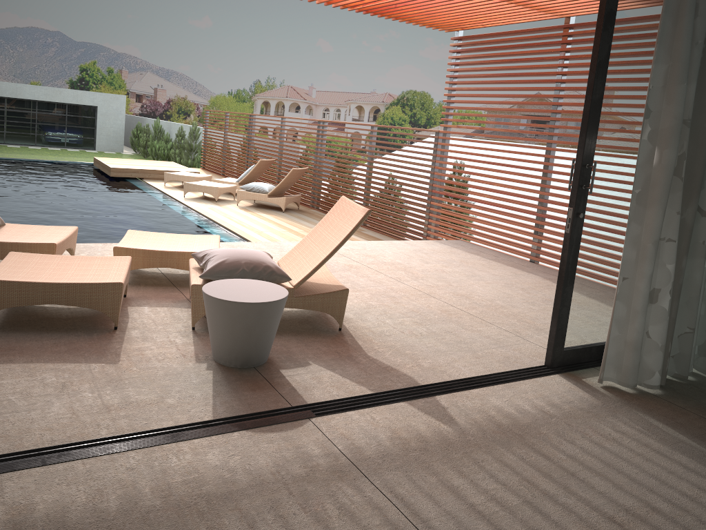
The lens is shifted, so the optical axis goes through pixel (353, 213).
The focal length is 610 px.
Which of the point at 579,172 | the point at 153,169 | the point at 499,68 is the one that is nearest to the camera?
the point at 579,172

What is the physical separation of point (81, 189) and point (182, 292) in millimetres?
7932

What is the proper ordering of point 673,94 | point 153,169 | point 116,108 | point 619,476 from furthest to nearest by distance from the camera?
point 116,108 > point 153,169 > point 673,94 > point 619,476

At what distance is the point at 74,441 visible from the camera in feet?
7.96

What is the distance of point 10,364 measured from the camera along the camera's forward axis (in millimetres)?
3057

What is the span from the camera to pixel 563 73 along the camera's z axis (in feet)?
22.4

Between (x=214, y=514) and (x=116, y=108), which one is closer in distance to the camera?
(x=214, y=514)

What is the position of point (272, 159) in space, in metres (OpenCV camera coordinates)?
(-1.70, -1.14, 12.89)

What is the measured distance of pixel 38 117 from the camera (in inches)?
1102

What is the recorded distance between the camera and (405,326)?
4.30 m

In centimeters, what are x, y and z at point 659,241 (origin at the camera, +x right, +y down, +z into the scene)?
(174, 16, 346)

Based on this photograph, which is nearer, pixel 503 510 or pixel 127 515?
pixel 127 515

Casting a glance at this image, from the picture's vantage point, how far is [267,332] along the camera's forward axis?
10.8 feet

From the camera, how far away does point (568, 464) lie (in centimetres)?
261

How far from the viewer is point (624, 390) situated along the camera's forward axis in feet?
11.4

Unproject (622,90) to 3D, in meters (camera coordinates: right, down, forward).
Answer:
(1.61, -0.74, 3.64)

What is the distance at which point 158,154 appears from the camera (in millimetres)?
24848

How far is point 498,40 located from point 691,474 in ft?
19.9

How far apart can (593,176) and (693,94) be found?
0.67 metres

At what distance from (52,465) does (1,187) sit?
996 centimetres

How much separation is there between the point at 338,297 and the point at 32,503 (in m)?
2.27

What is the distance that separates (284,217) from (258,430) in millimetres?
7990
